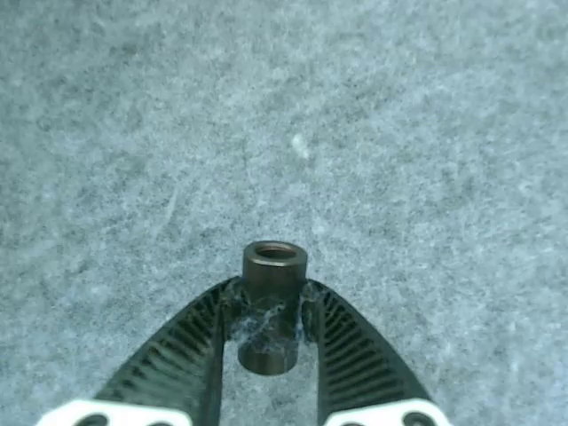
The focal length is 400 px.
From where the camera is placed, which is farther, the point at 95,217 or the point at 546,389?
the point at 95,217

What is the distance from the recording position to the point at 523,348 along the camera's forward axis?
13.5 cm

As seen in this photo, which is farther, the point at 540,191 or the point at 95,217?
the point at 95,217

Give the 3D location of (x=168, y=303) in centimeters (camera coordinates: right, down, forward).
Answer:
(-4.9, 3.5, 15.5)

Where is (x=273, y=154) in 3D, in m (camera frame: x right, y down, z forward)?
(-0.008, -0.022, 0.149)

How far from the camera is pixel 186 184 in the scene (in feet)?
0.51

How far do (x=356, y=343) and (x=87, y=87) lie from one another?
0.14 meters

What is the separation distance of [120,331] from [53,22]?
12.9cm

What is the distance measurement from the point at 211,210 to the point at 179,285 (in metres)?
0.03

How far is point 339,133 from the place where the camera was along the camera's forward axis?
146mm

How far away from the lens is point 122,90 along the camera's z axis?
0.16m

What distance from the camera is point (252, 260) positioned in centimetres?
10.6

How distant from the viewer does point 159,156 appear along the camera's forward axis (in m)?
0.16

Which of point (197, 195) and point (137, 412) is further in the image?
point (197, 195)

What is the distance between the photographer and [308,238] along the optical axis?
14.7 centimetres

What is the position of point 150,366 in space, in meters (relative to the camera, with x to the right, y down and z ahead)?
(-0.031, 0.033, 0.086)

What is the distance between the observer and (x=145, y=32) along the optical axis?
15.8 centimetres

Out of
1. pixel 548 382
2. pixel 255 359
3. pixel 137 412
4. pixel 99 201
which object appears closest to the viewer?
pixel 137 412

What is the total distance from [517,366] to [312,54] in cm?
13.0

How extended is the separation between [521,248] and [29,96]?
0.651 feet

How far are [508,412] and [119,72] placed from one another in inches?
7.48

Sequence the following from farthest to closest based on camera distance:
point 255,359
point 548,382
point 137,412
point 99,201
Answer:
point 99,201 → point 548,382 → point 255,359 → point 137,412

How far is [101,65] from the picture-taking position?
0.16 meters
